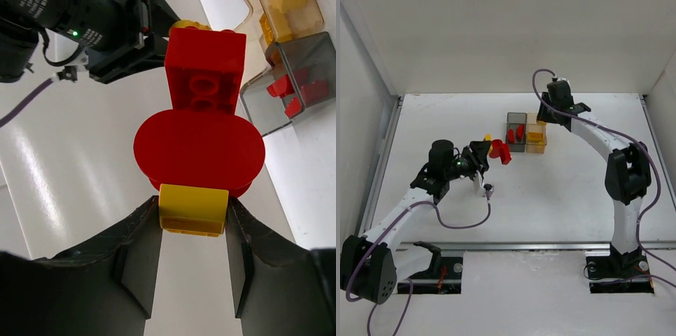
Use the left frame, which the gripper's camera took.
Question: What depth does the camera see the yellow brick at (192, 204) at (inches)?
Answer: 5.0 inches

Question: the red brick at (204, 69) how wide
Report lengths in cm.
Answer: 3.1 centimetres

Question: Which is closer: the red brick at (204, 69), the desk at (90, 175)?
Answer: The red brick

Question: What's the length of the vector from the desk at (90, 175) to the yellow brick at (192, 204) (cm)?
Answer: 51.1 centimetres

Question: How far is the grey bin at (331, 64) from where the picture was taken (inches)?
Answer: 11.6 inches

